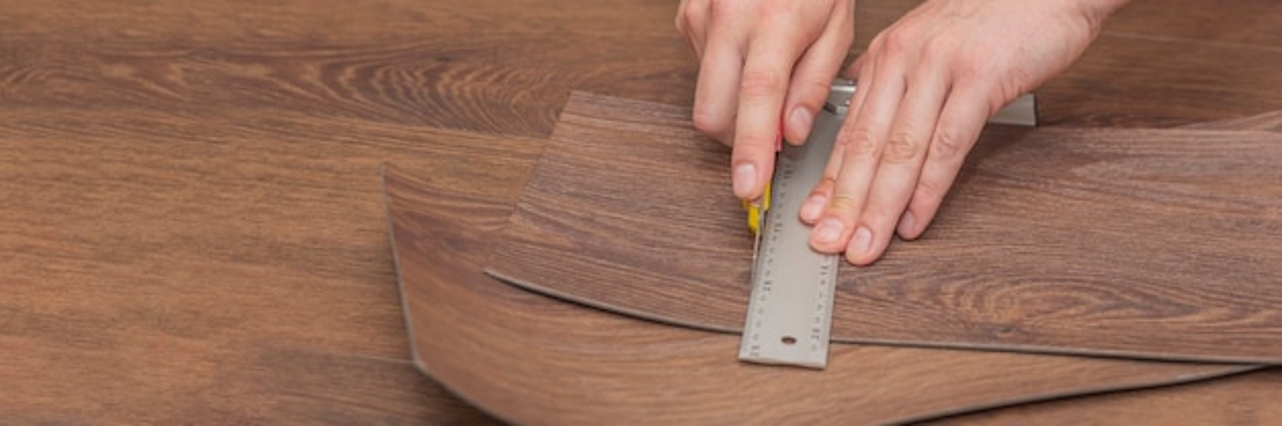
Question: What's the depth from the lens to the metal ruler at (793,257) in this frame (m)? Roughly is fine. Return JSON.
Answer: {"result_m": 1.19}

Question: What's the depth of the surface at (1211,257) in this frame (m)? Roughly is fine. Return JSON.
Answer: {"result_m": 1.17}

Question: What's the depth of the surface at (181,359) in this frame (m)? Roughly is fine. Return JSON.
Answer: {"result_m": 1.17}

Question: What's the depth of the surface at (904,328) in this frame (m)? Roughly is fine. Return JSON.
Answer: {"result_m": 1.14}

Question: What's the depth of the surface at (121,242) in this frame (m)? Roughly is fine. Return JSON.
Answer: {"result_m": 1.25}

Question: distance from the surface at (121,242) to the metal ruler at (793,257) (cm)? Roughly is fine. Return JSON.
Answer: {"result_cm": 39}

